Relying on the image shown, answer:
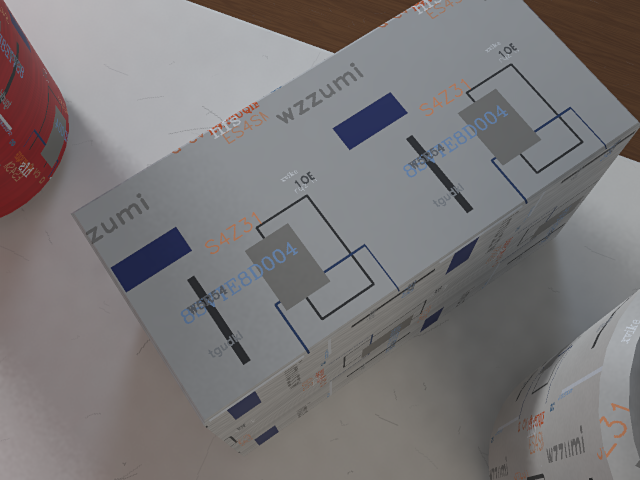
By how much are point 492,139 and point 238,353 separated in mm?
77

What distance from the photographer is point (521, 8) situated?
195 millimetres

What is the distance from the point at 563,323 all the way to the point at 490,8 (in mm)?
105

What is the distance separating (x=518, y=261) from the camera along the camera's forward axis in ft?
0.82

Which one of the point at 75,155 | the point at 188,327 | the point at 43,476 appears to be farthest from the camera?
the point at 75,155

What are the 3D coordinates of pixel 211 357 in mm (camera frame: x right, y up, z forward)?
(-23, -25, 166)

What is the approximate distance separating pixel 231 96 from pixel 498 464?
0.500ft

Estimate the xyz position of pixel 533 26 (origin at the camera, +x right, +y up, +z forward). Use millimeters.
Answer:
(53, 53, 194)

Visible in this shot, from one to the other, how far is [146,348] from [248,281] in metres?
0.09

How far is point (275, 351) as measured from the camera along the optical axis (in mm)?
166

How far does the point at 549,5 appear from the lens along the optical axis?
3.829ft

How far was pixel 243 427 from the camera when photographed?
192mm

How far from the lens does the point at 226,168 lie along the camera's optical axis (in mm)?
182

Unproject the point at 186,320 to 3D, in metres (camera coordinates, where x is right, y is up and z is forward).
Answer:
(-0.029, -0.017, 0.169)

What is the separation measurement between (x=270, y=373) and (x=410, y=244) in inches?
1.66

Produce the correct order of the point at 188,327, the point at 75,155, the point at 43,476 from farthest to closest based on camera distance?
1. the point at 75,155
2. the point at 43,476
3. the point at 188,327

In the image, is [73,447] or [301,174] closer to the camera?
[301,174]

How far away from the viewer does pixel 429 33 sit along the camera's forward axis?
19.3 cm

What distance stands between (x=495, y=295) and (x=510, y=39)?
0.09 m

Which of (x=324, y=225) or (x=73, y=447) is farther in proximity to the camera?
(x=73, y=447)

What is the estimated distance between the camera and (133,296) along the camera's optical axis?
0.562ft

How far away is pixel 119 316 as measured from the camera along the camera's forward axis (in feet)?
0.82

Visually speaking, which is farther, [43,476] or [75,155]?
[75,155]
